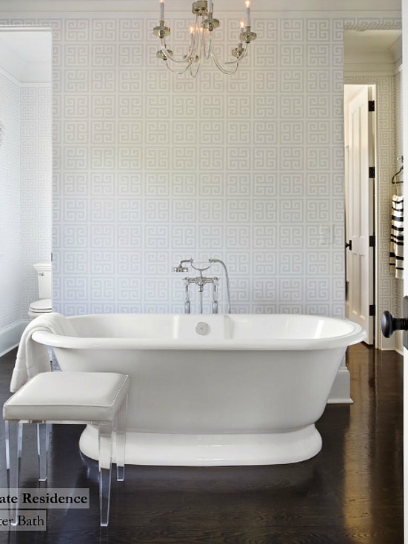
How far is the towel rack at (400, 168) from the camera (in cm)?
453.9
